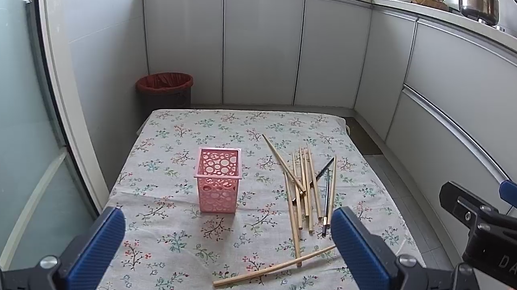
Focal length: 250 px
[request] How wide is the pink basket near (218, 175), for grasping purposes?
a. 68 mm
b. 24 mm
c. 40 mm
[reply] a. 68 mm
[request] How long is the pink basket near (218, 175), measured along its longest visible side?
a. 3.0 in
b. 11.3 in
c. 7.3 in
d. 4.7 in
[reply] d. 4.7 in
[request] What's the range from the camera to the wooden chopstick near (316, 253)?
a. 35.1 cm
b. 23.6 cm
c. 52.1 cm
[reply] a. 35.1 cm
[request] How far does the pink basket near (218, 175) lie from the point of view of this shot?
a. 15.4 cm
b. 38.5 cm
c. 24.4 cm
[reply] b. 38.5 cm
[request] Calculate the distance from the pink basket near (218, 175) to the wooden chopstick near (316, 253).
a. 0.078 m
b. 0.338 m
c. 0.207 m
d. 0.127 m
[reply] c. 0.207 m
